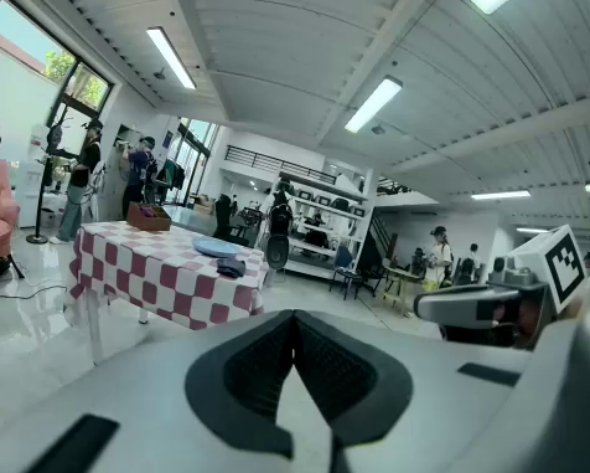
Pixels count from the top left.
**Question:** Depth of the cloth at (231,267) from the viewer? Measure in m. Digits only.
**Answer:** 0.65

**Question:** Taking depth into account, what's the distance between the spot at (299,260) and the cloth at (231,267)? Measure in m. Digits only.
**Answer:** 3.24

**Question:** how far away is the spot at (134,114) from the camera in this shot
Measure in m. Digits only.
**Answer:** 2.64

**Question:** depth of the spot at (376,122)
Measure in m. Digits only.
**Answer:** 2.52

**Question:** In terms of distance from the camera, by what margin does the spot at (393,57) exceed the spot at (210,253)? Measure in m. Digits only.
**Answer:** 0.49

**Question:** does the camera sit more than 4.8 meters from the spot at (396,132)
Answer yes or no.
**Answer:** no

